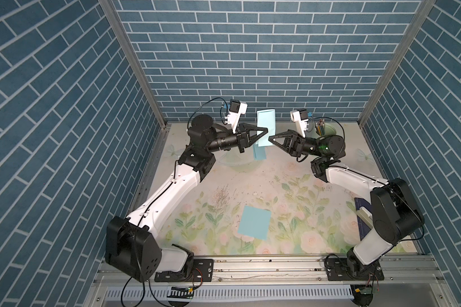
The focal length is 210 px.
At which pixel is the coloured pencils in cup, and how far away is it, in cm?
(319, 125), 98.1 cm
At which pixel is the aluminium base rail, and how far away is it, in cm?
(427, 270), 77.0 cm
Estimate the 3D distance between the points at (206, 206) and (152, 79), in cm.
67.9
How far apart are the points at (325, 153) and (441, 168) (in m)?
0.47
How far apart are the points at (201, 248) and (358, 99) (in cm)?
107.4
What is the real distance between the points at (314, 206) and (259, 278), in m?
0.36
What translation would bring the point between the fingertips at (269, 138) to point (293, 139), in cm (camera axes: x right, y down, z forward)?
7.7, 0.5, -0.7
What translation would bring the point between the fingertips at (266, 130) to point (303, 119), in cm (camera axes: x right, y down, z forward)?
11.6, -3.5, 0.6
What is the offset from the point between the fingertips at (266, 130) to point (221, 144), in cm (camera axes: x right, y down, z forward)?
-13.4, 4.2, -4.3
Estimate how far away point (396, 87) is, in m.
0.99
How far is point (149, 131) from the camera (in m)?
1.13
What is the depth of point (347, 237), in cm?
83.8
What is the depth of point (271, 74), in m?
1.02
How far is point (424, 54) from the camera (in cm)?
81.0
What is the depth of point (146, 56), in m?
0.95
